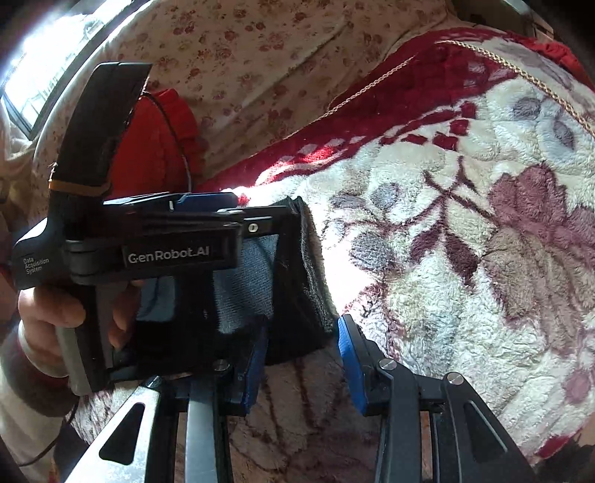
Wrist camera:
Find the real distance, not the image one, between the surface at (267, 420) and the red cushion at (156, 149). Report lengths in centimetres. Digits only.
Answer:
42.4
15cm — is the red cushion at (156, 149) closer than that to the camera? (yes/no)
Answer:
No.
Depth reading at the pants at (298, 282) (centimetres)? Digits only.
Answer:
13.7
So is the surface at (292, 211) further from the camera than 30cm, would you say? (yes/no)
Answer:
No.
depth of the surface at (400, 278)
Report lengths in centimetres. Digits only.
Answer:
12.2
